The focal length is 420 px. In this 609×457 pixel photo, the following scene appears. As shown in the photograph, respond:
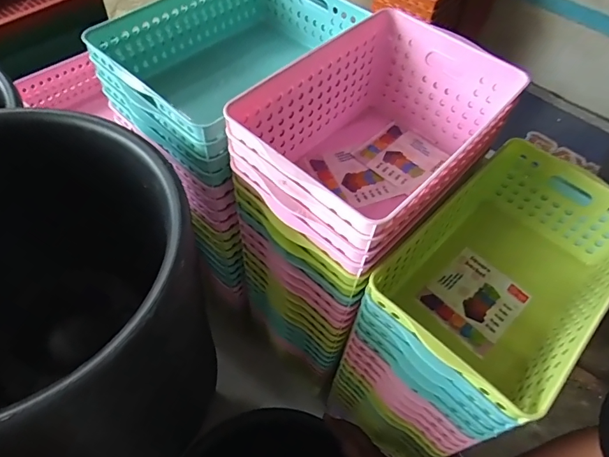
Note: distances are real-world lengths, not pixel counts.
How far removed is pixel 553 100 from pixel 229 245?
1222 millimetres

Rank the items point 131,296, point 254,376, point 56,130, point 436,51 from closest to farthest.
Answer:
point 56,130 < point 436,51 < point 131,296 < point 254,376

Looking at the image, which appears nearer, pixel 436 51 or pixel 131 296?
pixel 436 51

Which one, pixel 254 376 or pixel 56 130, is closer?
pixel 56 130

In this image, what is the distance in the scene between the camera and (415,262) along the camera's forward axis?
1.651ft

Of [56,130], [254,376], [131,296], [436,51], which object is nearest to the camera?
[56,130]

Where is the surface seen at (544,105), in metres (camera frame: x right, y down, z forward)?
(0.738, -0.379, 1.307)

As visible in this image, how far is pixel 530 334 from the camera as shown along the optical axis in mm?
457

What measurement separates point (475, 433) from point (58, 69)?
829 mm

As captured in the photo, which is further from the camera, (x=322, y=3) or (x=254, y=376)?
(x=254, y=376)

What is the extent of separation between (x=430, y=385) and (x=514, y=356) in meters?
0.117

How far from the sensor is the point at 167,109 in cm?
42.1

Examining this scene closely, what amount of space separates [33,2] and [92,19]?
0.485 feet

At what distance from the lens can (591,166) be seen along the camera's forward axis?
1144mm

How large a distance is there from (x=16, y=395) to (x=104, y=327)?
0.342 feet

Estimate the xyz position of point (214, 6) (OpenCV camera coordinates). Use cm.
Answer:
(-12.2, -30.2, 57.0)

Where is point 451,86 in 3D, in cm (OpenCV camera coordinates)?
(16.5, -16.0, 47.5)

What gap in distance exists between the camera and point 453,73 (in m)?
0.465

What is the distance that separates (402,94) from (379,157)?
88mm

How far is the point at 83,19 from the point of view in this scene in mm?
1073

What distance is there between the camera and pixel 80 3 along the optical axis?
1.040 m

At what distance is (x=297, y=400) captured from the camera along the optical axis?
2.690 feet

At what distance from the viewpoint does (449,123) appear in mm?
508
